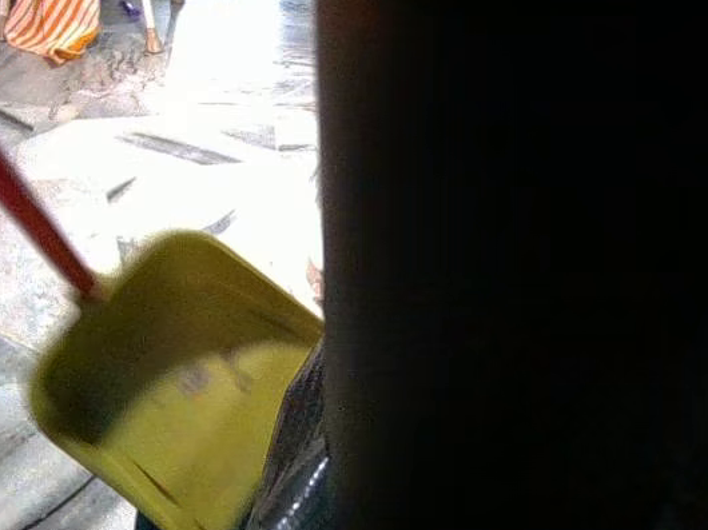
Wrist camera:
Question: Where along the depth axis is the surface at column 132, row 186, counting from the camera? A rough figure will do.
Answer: 138 cm

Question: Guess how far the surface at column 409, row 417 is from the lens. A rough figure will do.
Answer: 6 cm

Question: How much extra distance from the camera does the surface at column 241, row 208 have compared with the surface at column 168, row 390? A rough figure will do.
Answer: 78 cm

